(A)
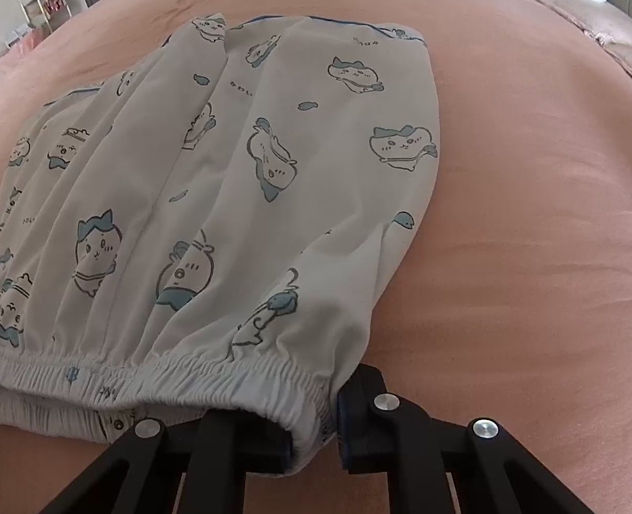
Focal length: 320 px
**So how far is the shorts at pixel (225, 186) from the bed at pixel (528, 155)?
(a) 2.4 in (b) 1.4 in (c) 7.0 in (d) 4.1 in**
c

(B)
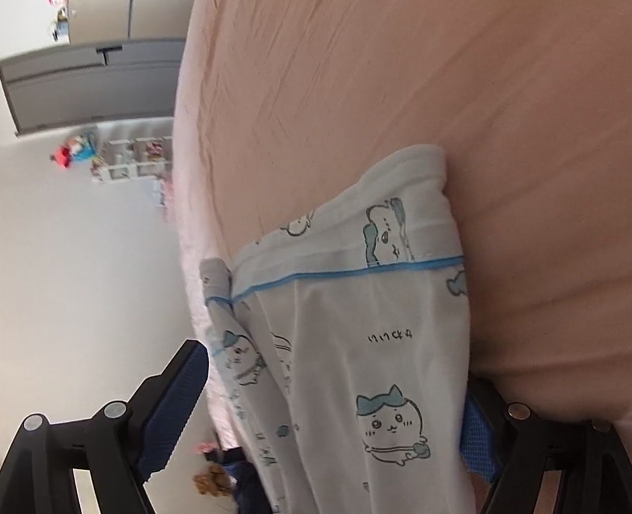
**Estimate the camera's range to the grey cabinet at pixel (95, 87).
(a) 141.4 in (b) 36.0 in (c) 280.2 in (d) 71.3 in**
d

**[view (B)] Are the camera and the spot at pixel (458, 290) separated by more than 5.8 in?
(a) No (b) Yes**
a

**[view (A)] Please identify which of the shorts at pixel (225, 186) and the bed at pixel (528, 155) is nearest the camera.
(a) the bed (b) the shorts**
b

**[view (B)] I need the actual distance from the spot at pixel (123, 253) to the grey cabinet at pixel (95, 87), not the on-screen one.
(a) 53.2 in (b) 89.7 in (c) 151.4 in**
a

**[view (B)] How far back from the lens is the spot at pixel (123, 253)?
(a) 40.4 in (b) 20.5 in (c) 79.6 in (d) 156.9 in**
c

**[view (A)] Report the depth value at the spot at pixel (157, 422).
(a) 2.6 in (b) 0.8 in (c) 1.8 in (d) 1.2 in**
a

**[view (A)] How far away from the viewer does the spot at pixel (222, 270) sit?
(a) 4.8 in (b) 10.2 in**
a

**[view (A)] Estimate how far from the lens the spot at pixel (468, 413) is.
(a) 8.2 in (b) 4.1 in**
b

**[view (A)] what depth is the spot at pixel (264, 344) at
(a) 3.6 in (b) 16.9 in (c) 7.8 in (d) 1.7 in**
a

